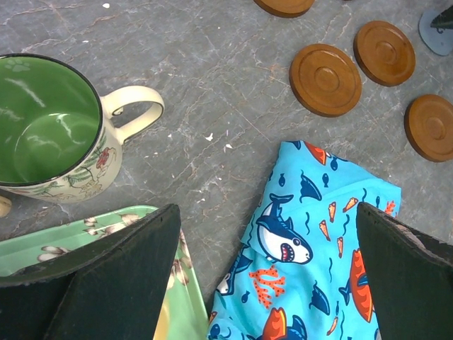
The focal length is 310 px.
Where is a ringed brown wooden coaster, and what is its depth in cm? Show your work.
Location: (385, 54)
Endpoints: (365, 25), (403, 81)
Size in pixels = √((403 - 365)² + (81 - 25)²) = 68 px
Physical size ≈ 10.6 cm
Depth = focal length × physical size / size in pixels = 310 × 10.6 / 68 = 48.3 cm
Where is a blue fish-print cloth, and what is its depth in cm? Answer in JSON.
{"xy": [293, 290], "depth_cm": 33.1}
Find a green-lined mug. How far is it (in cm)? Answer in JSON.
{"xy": [45, 141], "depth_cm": 30.9}
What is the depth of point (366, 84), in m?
0.463
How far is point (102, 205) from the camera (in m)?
0.320
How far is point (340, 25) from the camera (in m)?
0.472
